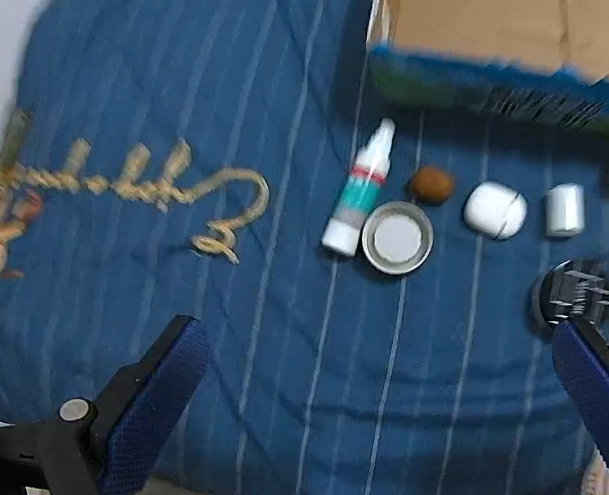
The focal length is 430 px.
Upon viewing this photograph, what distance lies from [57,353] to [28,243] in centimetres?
14.6

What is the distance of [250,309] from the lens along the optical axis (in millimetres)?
415

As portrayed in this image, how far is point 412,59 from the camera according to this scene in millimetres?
315

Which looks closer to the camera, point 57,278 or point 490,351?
point 490,351

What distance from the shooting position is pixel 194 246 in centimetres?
43.7

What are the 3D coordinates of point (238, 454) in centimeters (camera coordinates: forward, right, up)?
(40.1, -7.4, -21.2)

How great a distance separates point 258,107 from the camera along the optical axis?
44.1cm

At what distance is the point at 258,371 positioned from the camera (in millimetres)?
407

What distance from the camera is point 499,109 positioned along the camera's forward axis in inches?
14.32

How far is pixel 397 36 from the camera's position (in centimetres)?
41.7

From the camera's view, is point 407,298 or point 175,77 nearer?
point 407,298

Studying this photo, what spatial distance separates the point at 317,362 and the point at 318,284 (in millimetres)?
75

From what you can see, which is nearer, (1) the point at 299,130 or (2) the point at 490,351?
(2) the point at 490,351

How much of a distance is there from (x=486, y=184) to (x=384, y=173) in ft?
0.325

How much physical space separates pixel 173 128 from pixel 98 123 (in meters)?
0.113

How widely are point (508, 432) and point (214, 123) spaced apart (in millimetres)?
435

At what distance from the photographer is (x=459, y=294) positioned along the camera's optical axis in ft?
1.227

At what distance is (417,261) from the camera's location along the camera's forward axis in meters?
0.376

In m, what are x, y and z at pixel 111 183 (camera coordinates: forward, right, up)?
(0.468, -0.231, 0.068)

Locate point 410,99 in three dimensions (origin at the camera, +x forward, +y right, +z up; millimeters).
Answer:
(389, 101, 143)

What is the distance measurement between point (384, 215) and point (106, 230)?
0.314 metres
